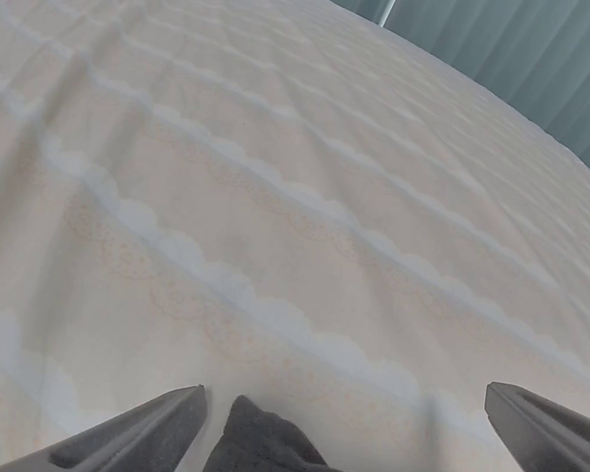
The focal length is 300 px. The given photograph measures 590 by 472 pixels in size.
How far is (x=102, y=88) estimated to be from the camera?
0.660ft

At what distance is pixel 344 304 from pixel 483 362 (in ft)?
0.29

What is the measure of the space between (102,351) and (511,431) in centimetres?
13.8

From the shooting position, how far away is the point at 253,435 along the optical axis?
9.4 cm

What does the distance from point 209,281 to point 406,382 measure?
9.9 centimetres

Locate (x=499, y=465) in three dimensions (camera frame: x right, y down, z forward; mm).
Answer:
(94, 111, 103)

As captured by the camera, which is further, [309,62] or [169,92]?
[309,62]

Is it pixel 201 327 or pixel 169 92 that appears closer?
pixel 201 327

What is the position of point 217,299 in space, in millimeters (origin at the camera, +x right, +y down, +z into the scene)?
(-33, 27, 128)

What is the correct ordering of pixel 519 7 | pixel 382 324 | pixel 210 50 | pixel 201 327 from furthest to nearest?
pixel 519 7, pixel 210 50, pixel 382 324, pixel 201 327

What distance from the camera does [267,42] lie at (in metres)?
0.36

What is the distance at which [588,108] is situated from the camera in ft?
2.81

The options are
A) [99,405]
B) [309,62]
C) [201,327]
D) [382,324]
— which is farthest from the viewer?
[309,62]

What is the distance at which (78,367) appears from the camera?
94mm

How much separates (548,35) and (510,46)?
16.4cm

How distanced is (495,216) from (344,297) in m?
0.20

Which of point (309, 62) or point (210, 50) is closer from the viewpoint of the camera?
point (210, 50)

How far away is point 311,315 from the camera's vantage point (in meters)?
0.14

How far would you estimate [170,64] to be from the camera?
0.827 feet

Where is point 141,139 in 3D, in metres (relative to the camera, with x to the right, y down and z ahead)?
(-0.096, -0.059, 0.178)

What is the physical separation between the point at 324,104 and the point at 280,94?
0.04 metres

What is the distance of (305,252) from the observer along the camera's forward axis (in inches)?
6.22

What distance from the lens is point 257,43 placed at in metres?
0.35
